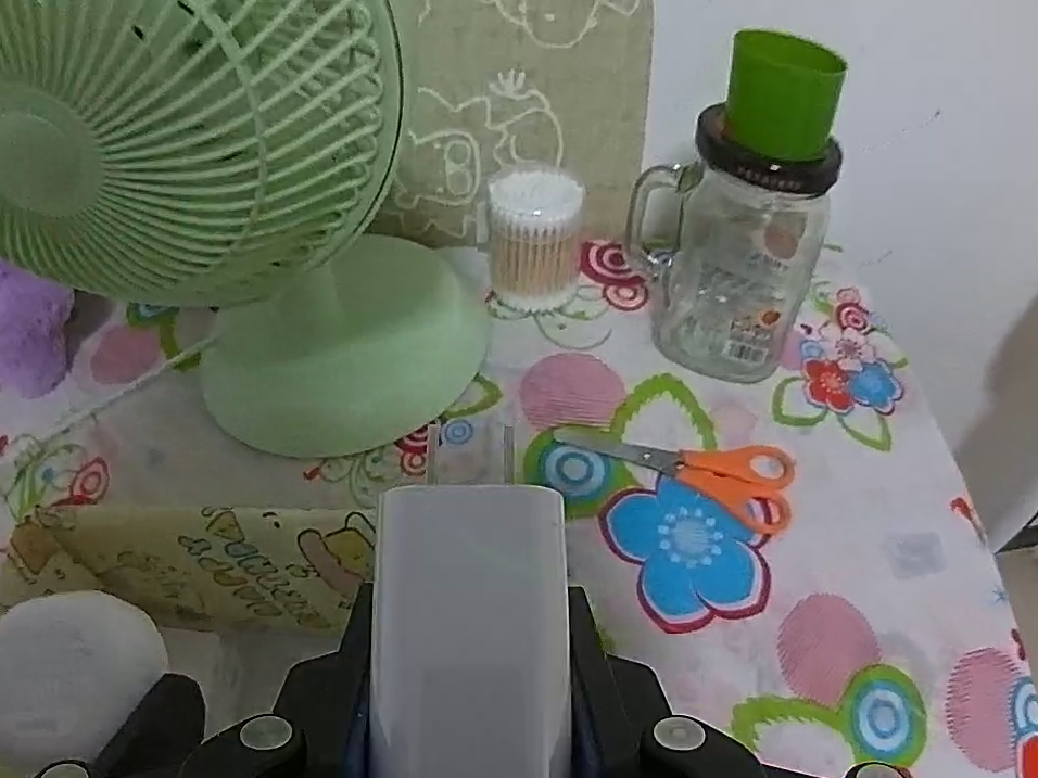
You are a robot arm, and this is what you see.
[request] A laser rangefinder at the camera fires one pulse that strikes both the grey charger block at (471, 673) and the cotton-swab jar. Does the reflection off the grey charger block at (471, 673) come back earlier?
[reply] Yes.
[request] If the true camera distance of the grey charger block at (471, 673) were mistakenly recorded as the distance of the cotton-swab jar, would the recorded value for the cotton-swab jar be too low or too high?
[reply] Too low.
